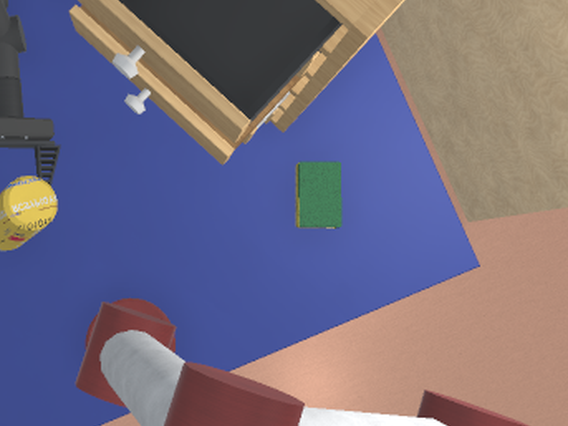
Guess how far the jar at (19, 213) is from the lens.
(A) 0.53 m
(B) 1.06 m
(B) 1.06 m
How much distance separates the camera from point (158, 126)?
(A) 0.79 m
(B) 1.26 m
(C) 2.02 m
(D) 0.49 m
(B) 1.26 m
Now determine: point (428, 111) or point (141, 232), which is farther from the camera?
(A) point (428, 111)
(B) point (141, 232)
(A) point (428, 111)
